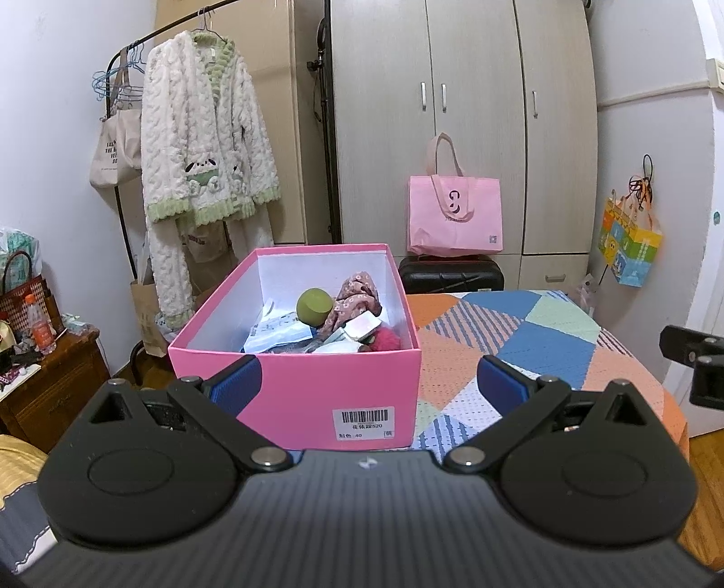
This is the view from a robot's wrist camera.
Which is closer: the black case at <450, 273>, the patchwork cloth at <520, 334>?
The patchwork cloth.
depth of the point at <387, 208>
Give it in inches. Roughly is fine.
~47 inches.
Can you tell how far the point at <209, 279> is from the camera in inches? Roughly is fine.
~56 inches.
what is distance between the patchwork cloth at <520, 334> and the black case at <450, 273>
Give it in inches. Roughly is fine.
~25 inches.
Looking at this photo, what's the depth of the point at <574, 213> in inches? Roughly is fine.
~46 inches.
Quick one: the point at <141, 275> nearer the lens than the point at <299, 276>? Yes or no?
No.
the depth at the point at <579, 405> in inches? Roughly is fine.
~3 inches.
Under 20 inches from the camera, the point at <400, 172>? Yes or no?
No.
